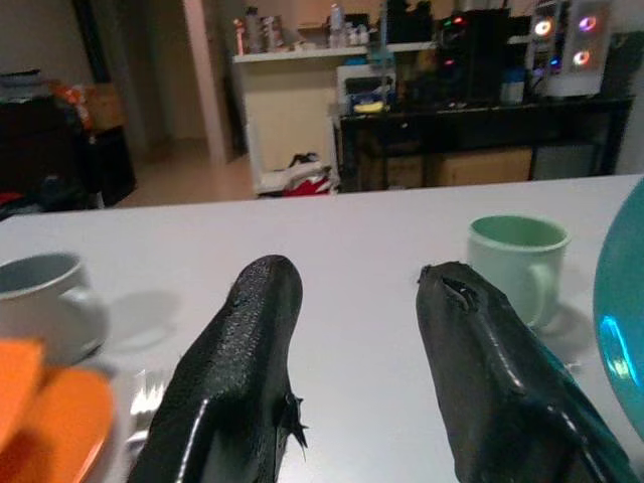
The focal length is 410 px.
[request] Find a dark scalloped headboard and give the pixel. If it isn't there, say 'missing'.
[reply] missing
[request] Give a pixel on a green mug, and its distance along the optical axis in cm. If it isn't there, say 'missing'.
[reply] (513, 256), 32.5 centimetres
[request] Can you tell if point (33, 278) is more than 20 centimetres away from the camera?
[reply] yes
